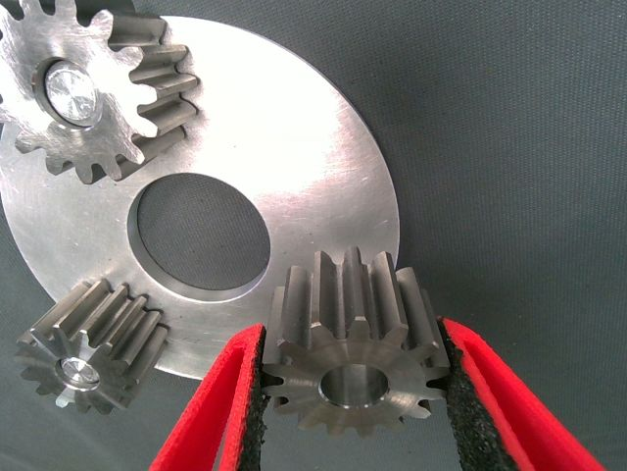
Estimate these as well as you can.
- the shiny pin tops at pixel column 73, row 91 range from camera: 3.3 inches.
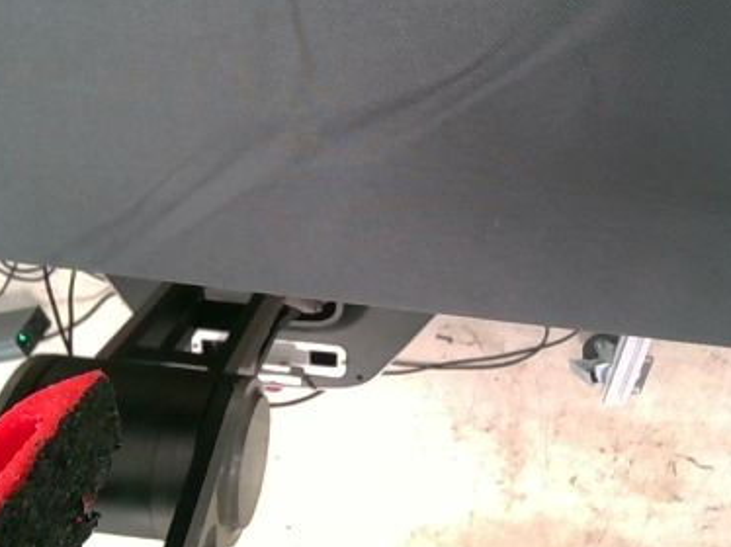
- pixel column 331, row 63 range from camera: 7.8 inches.
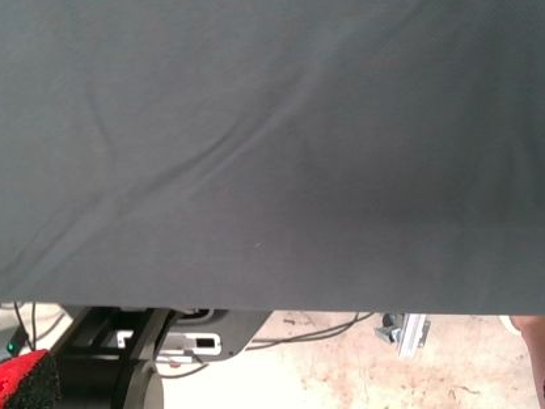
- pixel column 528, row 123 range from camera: 7.7 inches.
